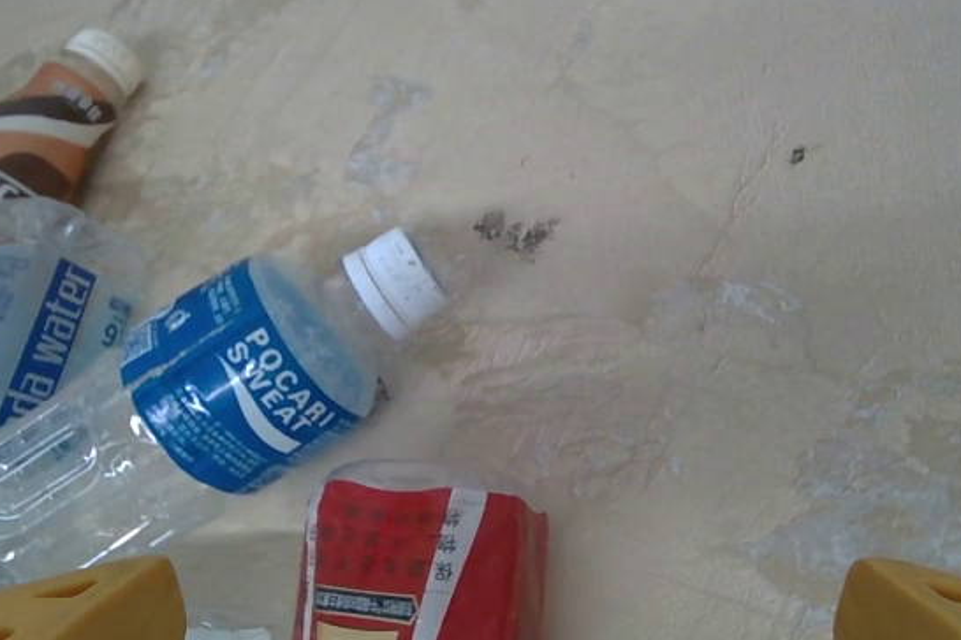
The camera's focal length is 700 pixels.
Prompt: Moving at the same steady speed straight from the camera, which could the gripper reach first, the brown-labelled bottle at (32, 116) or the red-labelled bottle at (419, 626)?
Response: the red-labelled bottle

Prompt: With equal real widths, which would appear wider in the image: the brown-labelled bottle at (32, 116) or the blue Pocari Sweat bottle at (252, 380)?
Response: the blue Pocari Sweat bottle

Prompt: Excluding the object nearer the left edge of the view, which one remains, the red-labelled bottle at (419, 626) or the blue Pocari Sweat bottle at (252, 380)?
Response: the red-labelled bottle

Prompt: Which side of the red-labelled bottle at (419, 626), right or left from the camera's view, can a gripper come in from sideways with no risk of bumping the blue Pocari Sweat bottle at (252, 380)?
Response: right

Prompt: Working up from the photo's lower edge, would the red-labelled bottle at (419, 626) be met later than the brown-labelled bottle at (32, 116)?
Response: no

